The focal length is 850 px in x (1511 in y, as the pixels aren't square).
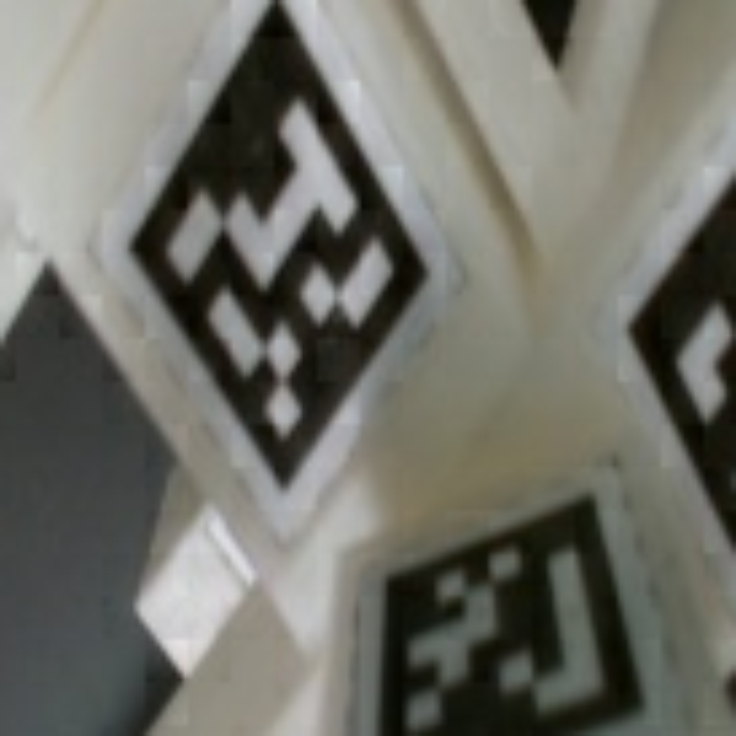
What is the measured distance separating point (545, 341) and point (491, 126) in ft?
0.044

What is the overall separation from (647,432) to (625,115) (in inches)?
0.73

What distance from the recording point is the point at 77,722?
0.211 m

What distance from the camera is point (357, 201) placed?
0.260 ft

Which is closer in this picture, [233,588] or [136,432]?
[233,588]

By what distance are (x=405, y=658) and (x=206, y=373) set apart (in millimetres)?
26

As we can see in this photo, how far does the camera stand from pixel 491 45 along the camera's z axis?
0.273 ft

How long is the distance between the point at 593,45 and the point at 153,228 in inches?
1.71

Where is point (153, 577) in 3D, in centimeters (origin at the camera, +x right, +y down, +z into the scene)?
(-4.2, 2.3, 17.0)

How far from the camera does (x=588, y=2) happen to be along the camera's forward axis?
0.087 metres

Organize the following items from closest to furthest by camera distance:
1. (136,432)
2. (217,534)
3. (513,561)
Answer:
(513,561) < (217,534) < (136,432)

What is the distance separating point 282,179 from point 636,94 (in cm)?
3.6

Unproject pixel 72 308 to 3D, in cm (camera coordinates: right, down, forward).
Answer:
(-6.2, -0.7, 18.8)

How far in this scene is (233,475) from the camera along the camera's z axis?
86 millimetres

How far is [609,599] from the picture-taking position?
66 millimetres

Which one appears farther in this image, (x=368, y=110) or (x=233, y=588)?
(x=233, y=588)

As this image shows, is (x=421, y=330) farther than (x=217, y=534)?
No

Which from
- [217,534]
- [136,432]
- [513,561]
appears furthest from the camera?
[136,432]

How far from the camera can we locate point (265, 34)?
0.250 feet

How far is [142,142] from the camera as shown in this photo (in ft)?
0.258

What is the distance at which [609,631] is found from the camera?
0.208ft

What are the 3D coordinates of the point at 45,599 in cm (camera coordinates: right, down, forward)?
(-7.4, 3.0, 20.4)
